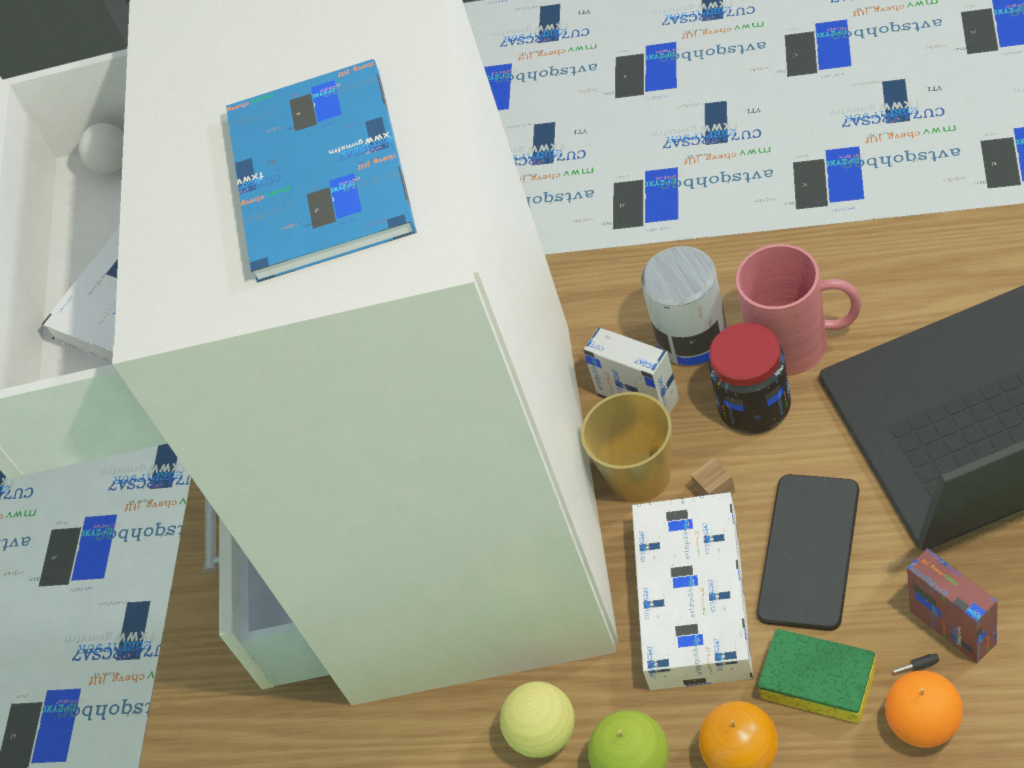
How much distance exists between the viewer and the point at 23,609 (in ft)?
8.313

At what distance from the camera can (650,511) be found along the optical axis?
1.611m

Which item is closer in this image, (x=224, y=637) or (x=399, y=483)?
(x=399, y=483)

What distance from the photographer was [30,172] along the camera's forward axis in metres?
1.434

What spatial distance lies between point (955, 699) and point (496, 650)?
0.405m

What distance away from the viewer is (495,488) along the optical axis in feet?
4.396

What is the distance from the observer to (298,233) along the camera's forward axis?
118.2cm

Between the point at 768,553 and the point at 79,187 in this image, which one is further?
the point at 768,553

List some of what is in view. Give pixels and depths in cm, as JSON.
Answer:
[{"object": "plug", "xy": [919, 663], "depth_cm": 149.8}]

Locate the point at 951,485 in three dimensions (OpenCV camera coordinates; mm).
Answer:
(358, 83, 1390)

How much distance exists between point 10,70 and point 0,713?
0.922m

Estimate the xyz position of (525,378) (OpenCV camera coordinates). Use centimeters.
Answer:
(1.0, -0.4, 129.0)

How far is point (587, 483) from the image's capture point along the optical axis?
1.629m

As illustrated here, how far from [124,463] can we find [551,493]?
144.4 centimetres

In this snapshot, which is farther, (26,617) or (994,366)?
(26,617)

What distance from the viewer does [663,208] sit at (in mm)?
2707

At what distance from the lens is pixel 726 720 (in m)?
1.452

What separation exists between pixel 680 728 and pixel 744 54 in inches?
63.35
